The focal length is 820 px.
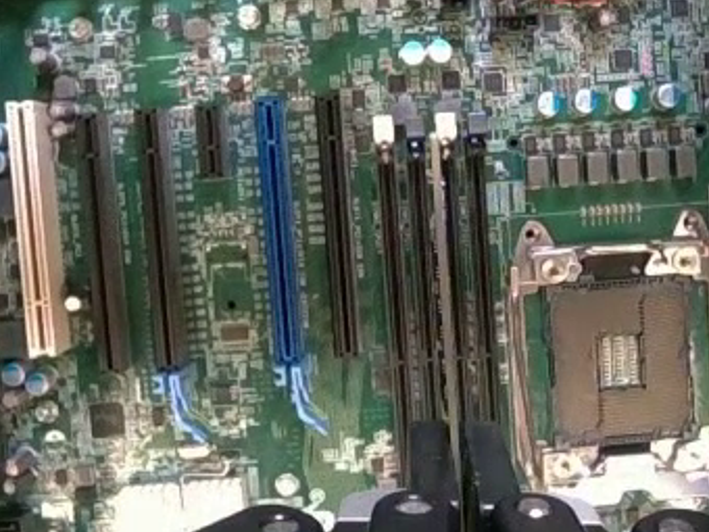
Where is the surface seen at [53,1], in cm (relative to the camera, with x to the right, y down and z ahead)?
(-10.6, -9.3, 28.6)

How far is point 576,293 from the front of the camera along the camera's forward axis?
28.9cm

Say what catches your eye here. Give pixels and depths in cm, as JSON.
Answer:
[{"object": "CPU socket", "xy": [612, 353], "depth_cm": 29.2}, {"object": "ram", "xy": [449, 334], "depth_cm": 29.1}]

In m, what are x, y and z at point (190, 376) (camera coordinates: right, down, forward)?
(-0.058, 0.039, 0.299)

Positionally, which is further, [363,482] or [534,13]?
[363,482]

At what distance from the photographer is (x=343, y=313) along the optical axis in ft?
0.947

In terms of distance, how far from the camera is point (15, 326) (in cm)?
29.3

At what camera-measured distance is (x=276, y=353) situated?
28.7cm

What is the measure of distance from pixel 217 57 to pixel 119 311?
9.5cm

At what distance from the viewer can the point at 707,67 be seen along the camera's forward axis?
0.926 feet

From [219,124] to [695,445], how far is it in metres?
0.203

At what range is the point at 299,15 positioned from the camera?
11.22 inches

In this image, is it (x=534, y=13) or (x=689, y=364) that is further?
(x=689, y=364)

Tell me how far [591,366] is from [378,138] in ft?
0.366

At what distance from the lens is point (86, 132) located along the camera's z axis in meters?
0.282

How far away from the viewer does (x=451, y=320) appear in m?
0.290

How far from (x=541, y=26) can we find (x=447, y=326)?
11.1 centimetres

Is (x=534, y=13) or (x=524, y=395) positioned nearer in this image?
(x=534, y=13)
